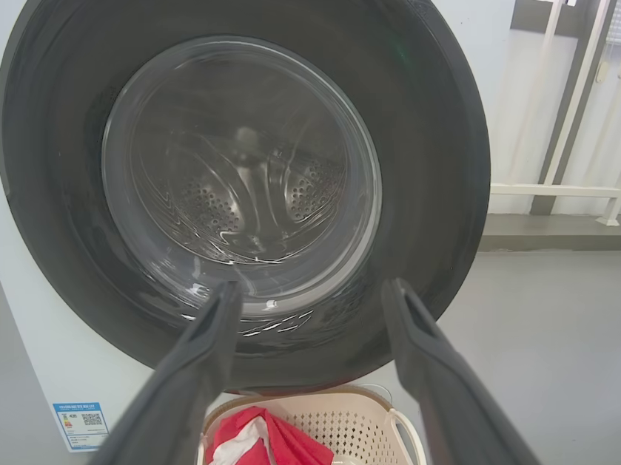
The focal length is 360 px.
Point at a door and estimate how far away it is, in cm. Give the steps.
Location: (431, 159)
Edge pixels: (2, 182), (489, 182)
Size in pixels = 489 − 2 = 487 px
Real size ≈ 46.8 cm
Depth = focal length × real size / size in pixels = 360 × 46.8 / 487 = 34.6 cm
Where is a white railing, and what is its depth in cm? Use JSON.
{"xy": [616, 191], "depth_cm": 148.6}
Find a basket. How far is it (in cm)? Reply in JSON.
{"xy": [386, 425], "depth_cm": 52.9}
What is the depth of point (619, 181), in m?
1.488
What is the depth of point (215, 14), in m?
0.312
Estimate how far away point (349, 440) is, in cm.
57.7
